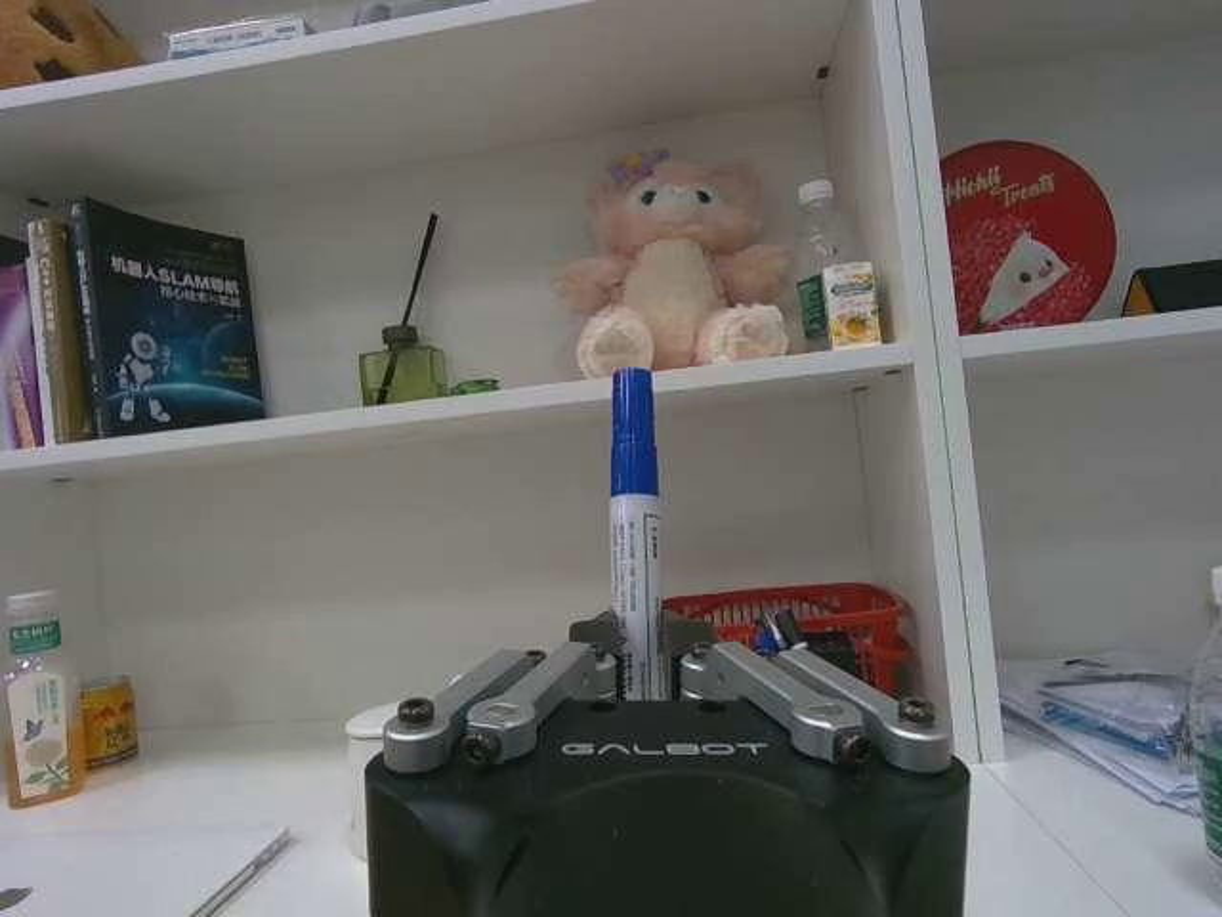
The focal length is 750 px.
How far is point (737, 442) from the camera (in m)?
0.835
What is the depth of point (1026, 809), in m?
0.509
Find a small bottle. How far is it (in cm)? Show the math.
Location: (417, 377)
Edge pixels: (360, 368), (444, 357)
Apparent size = √((444 − 360)² + (368 − 357)²) = 85 px
Physical size ≈ 9.5 cm
Distance = focal length × physical size / apparent size = 750 × 9.5 / 85 = 83.8 cm
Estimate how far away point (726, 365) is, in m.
0.610
